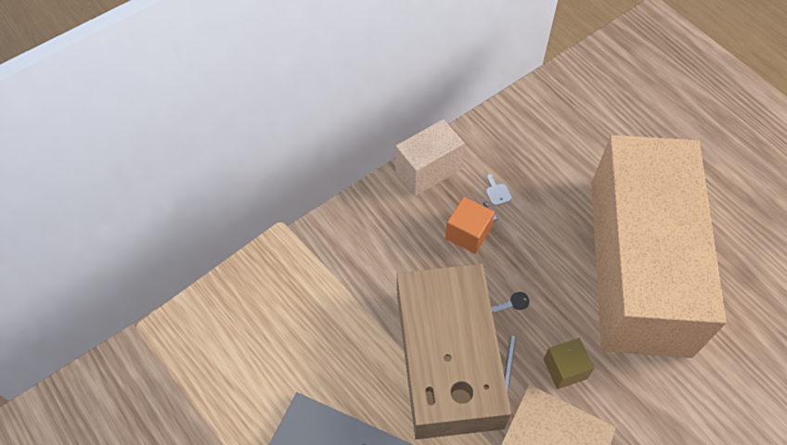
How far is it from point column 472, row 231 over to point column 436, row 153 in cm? 11
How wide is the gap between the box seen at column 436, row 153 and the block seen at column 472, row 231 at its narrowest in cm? 6
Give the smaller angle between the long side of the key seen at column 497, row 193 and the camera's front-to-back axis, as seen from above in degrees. 18
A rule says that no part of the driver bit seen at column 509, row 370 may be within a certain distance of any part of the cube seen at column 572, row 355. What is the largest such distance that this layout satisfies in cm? 3
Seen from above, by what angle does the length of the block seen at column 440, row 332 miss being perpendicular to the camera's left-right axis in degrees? 5
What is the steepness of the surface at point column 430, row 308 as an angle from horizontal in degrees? 0
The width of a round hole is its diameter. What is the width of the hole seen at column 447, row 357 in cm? 1
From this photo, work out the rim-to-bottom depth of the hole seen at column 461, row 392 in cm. 3
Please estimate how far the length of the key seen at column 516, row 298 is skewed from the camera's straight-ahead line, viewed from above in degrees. 73
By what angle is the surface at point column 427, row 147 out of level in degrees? 0
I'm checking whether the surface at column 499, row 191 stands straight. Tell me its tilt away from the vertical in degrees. 90
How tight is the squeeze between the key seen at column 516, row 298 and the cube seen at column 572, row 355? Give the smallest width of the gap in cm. 7
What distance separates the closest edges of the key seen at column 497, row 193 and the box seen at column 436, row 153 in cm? 4
